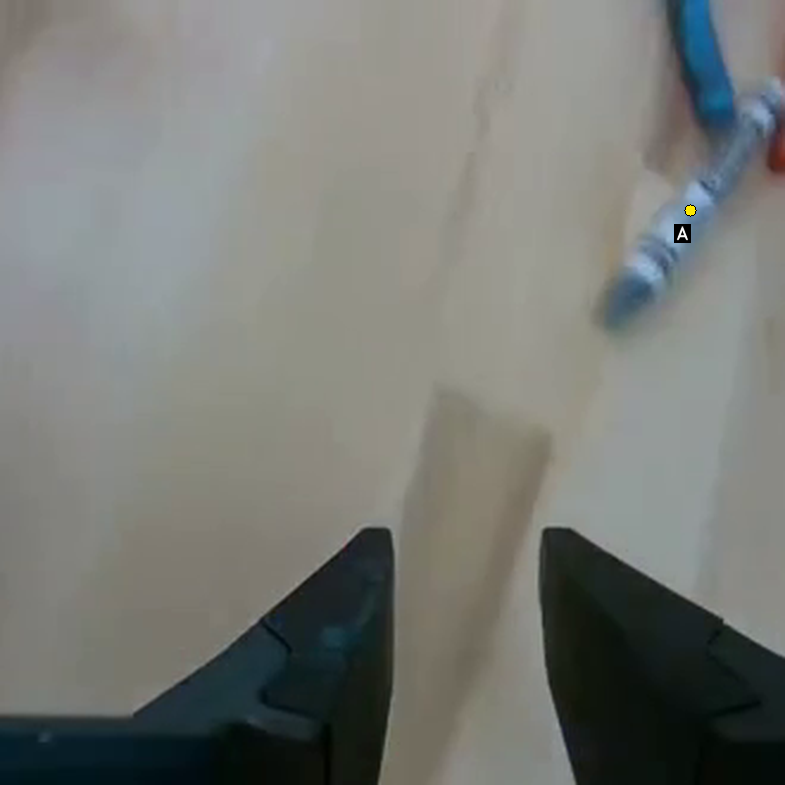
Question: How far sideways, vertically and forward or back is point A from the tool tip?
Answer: right: 5.6 centimetres / up: 4.3 centimetres / forward: 8.9 centimetres

